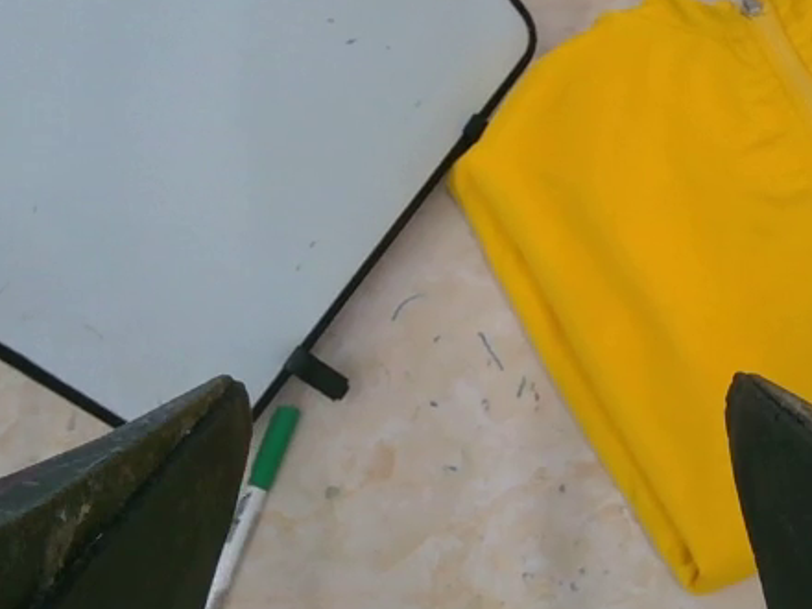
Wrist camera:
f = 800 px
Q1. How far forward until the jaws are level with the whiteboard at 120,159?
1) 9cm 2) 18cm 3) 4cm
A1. 2

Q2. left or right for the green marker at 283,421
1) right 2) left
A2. 2

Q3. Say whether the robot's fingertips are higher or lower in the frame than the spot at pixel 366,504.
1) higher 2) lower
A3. 1

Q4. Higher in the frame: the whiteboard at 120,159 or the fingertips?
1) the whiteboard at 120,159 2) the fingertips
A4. 1

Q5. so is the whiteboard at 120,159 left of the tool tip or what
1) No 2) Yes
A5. 2

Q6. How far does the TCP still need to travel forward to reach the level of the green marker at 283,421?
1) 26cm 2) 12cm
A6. 2

